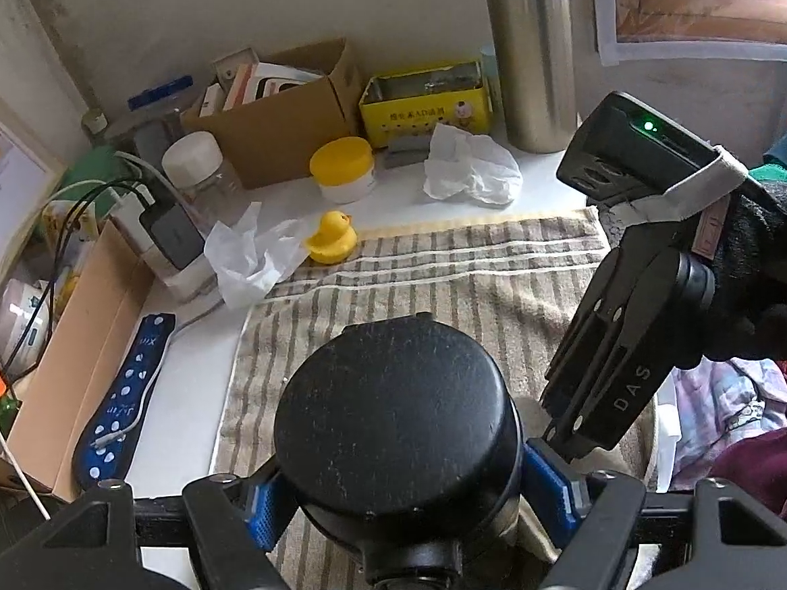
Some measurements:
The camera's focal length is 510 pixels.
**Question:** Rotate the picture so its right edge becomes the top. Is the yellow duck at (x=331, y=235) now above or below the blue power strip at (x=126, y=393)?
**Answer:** Above

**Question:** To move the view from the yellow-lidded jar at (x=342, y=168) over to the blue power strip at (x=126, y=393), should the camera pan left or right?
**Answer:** Left

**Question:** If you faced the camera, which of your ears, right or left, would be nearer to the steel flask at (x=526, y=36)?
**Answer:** Left

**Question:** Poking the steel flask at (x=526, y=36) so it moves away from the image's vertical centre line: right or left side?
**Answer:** Left

